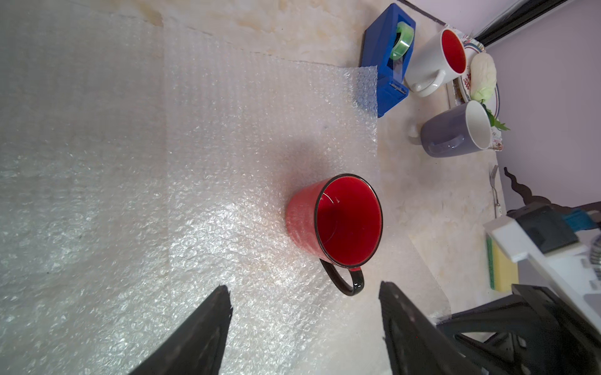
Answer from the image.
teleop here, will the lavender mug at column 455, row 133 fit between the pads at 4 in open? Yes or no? Yes
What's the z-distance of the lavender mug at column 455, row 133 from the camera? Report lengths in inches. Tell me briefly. The depth of the lavender mug at column 455, row 133 is 14.3 in.
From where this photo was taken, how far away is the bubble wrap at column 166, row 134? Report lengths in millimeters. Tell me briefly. The depth of the bubble wrap at column 166, row 134 is 218 mm.
